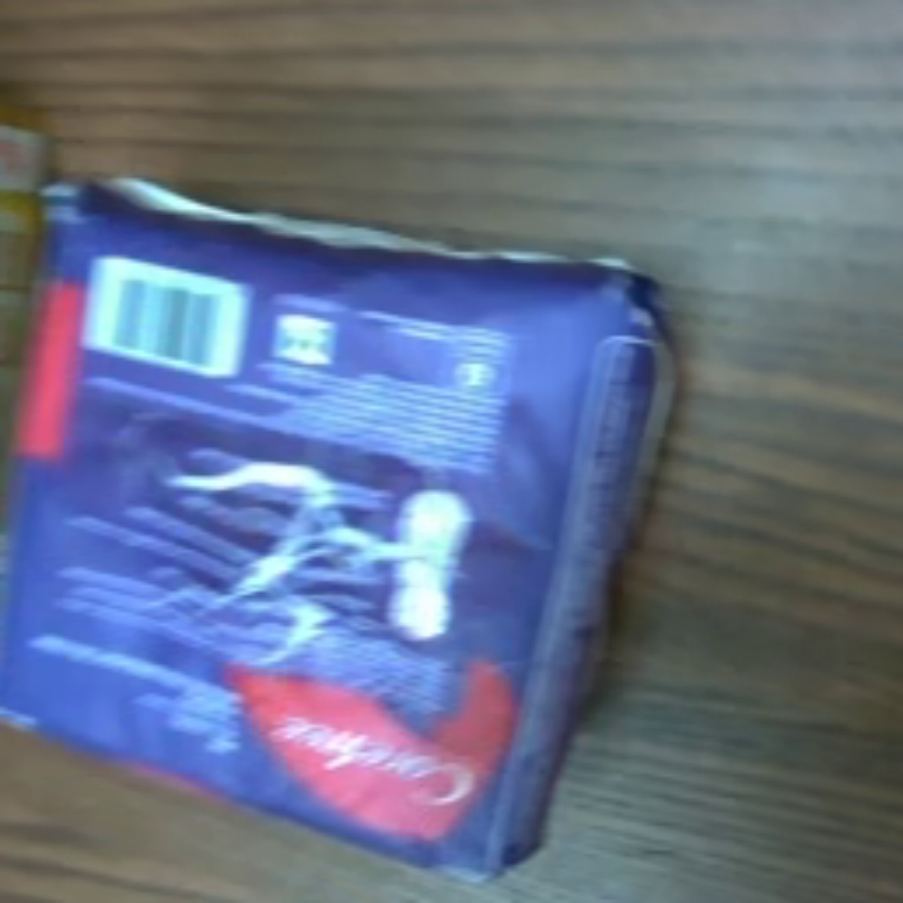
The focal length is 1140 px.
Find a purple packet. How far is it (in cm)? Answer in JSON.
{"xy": [341, 414], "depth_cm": 21.8}
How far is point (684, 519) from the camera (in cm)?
25.8
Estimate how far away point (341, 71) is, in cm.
26.9
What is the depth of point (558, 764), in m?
0.23
